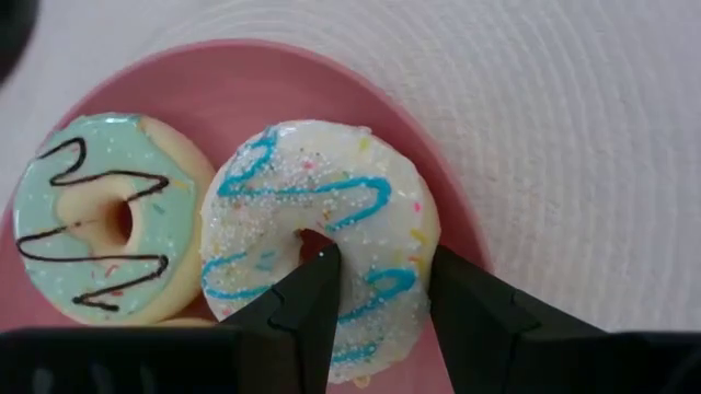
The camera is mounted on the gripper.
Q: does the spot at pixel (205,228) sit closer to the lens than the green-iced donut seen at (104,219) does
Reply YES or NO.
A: YES.
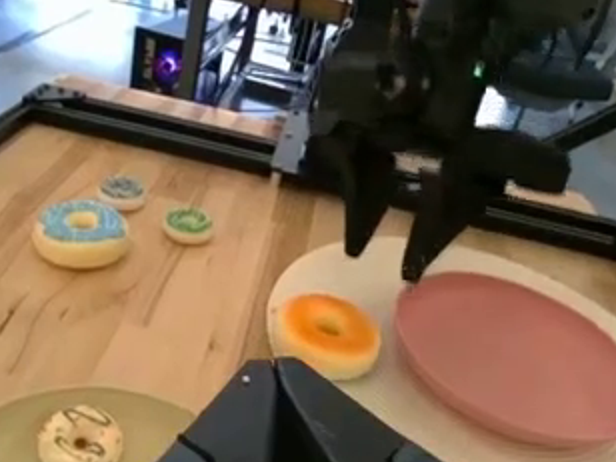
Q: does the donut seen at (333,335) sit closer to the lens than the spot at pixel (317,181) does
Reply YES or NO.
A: YES.
